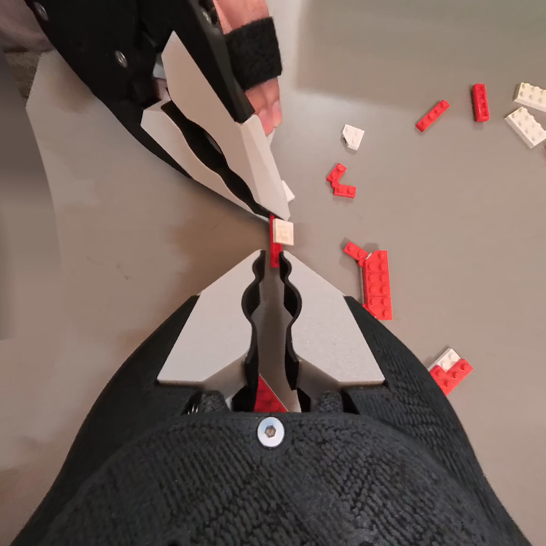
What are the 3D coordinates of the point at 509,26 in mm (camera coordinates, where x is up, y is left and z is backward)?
(219, -210, -203)

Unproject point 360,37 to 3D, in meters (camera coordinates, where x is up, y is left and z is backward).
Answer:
(0.203, -0.076, -0.198)

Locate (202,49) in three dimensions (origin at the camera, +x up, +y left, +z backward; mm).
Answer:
(90, 28, -92)

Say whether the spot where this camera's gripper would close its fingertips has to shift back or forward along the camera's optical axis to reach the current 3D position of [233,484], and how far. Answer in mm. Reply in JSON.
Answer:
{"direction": "back", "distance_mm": 110}

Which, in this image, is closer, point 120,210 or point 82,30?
point 82,30

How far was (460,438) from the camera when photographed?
0.052m

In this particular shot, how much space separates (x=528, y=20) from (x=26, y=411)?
19.83 inches

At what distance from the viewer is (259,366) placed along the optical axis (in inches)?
6.18

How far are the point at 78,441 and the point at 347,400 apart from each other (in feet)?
0.214

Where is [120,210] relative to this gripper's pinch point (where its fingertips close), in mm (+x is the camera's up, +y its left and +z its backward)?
(33, 113, -17)

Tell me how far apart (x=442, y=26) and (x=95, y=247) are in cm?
34.3

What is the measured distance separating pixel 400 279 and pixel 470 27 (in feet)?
0.782

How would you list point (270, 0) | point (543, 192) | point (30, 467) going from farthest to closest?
point (270, 0) > point (543, 192) > point (30, 467)

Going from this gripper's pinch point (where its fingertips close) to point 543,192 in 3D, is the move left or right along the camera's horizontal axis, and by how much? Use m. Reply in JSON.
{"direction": "right", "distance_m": 0.214}

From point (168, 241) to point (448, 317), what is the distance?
0.210m

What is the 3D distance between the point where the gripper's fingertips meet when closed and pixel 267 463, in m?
0.119

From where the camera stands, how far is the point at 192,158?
14.0 cm

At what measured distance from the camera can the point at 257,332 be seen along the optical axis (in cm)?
16.0

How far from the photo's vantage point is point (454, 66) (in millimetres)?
196

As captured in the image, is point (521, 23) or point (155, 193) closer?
point (155, 193)

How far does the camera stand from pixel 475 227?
0.175m

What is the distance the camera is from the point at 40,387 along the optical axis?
0.151 meters

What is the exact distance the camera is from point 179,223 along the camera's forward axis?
6.70 inches

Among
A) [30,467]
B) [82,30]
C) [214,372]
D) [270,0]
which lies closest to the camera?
[214,372]

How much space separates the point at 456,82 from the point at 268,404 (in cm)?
29.5

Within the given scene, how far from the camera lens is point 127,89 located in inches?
4.77

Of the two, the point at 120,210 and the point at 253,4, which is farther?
the point at 120,210
